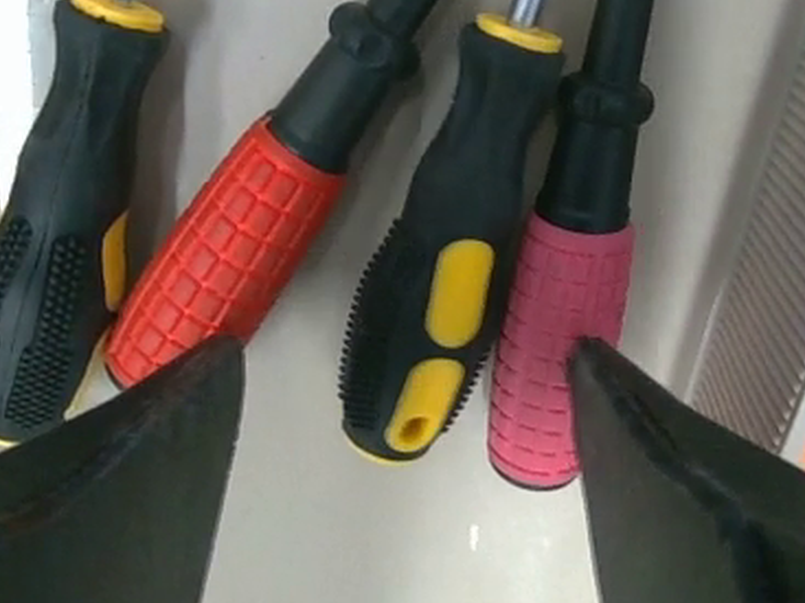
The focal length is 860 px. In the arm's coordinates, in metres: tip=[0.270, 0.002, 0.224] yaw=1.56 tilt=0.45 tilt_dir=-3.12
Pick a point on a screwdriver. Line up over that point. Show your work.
Screwdriver: pixel (44, 294)
Going straight down, the gripper lands at: (404, 358)
Gap right in the picture ≈ -0.059 m
Gap up in the picture ≈ 0.012 m
Picture right, in the arm's axes = (cos(yaw), sin(yaw)) = (cos(1.56), sin(1.56)) = (0.011, 1.000)
Picture up, in the arm's axes = (-sin(yaw), cos(yaw)) = (-1.000, 0.011)
Move = gap right × picture right + gap up × picture up = -0.059 × (0.011, 1.000) + 0.012 × (-1.000, 0.011) = (-0.013, -0.059) m
New position = tip + move = (0.270, 0.002) + (-0.013, -0.059) = (0.257, -0.057) m
Distance to move = √((-0.013)² + (-0.059)²) = 0.060 m
Lined up already (within 0.02 m)? 0.060 ≥ 0.02, so no
